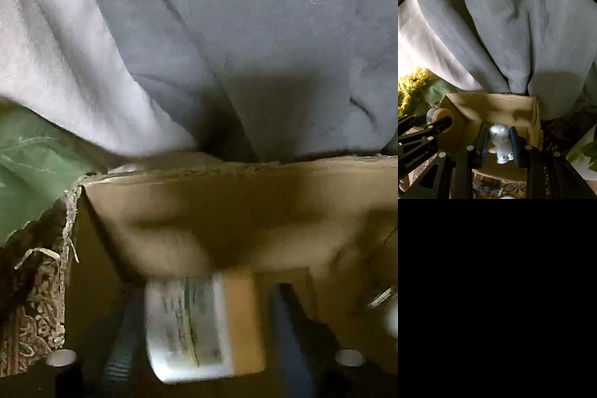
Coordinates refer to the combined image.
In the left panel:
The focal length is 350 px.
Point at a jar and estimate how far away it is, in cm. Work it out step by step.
Pixel: (206, 327)
Opposite edges: (145, 333), (264, 320)
Size in pixels = √((264 - 145)² + (333 - 320)²) = 120 px
Actual size ≈ 3.5 cm
Depth = focal length × actual size / size in pixels = 350 × 3.5 / 120 = 10.2 cm
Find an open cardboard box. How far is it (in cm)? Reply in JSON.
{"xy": [266, 205], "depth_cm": 21.0}
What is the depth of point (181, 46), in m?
0.226
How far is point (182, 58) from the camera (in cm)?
23.5
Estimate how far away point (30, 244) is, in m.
0.308
